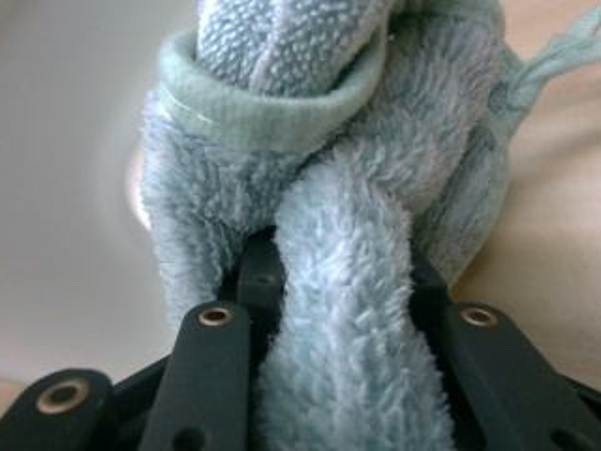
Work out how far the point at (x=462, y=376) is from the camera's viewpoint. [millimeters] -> 65
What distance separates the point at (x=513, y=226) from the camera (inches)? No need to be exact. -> 6
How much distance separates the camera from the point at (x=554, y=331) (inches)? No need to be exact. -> 5
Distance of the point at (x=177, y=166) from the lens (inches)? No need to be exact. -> 3
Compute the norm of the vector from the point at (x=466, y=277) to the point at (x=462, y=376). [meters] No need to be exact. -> 0.09
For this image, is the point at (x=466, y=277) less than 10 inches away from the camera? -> Yes
